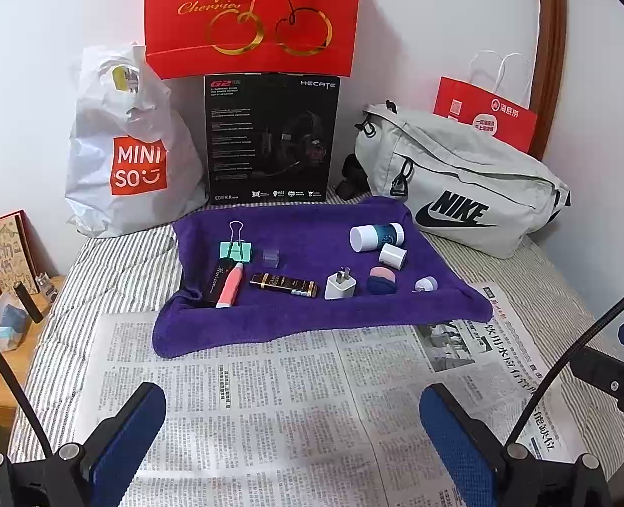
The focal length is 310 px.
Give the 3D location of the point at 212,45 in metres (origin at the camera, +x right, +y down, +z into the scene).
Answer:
(-0.137, -0.314, 0.359)

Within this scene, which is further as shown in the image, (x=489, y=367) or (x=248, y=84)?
(x=248, y=84)

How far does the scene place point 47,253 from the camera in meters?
0.57

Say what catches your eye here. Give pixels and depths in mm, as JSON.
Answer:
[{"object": "purple towel", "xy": [298, 311], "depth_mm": 304}]

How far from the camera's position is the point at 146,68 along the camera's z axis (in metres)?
0.30

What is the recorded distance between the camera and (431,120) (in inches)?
18.09

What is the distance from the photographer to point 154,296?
1.128ft

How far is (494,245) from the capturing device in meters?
0.48

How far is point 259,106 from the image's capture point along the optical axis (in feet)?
1.44

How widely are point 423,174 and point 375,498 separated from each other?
448 mm

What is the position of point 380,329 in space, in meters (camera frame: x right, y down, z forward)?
(0.079, 0.085, 0.335)

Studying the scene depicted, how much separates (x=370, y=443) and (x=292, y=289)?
0.19 metres

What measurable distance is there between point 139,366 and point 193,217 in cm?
23.5

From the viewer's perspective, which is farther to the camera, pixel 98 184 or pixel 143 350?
pixel 98 184

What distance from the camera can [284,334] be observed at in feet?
1.02

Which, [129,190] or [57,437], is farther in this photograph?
[129,190]

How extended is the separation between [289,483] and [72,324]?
315mm

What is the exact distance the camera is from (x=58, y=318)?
29.1 centimetres
